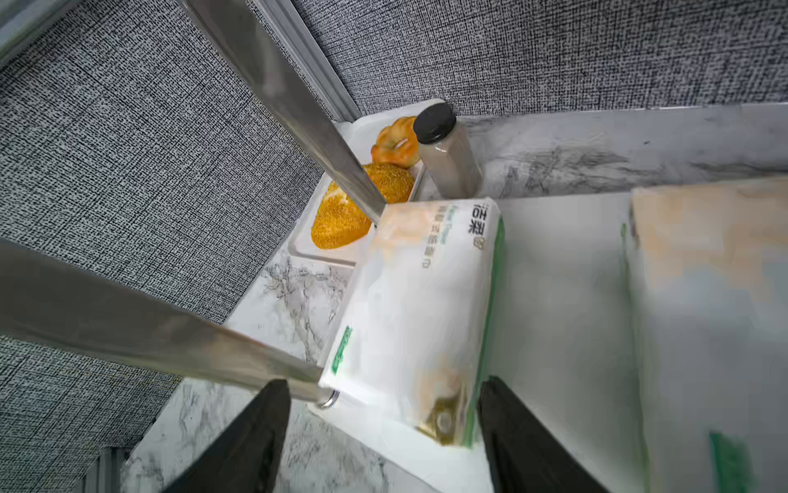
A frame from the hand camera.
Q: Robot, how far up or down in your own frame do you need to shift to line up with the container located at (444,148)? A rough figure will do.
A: Up by 39 millimeters
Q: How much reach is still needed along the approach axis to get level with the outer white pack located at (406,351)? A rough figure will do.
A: Approx. 50 millimeters
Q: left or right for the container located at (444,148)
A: Right
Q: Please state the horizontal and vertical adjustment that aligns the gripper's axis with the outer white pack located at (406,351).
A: Right by 12 millimeters / down by 35 millimeters
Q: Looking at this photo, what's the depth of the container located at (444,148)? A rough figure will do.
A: Approx. 287 millimeters
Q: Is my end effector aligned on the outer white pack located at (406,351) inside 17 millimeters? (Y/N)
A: N
